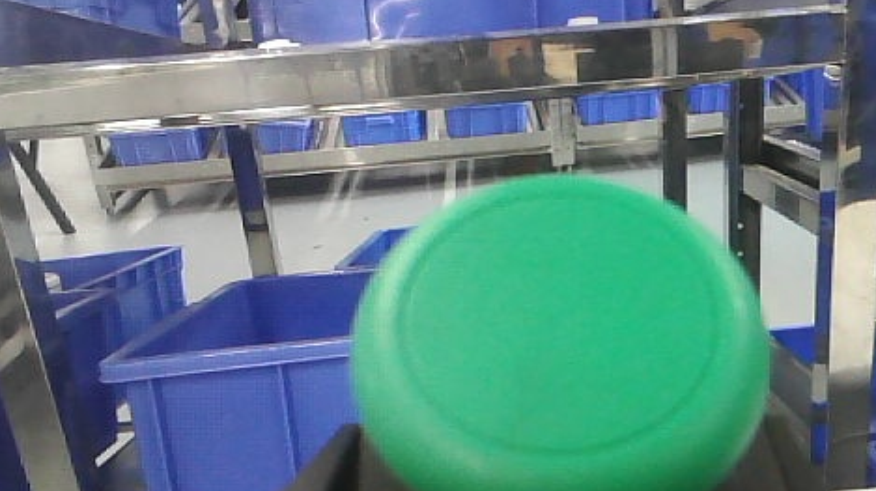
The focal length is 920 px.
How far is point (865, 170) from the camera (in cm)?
69.5
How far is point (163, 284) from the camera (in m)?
1.36
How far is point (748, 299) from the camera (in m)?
0.09
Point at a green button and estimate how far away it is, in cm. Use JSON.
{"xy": [565, 355], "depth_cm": 8.1}
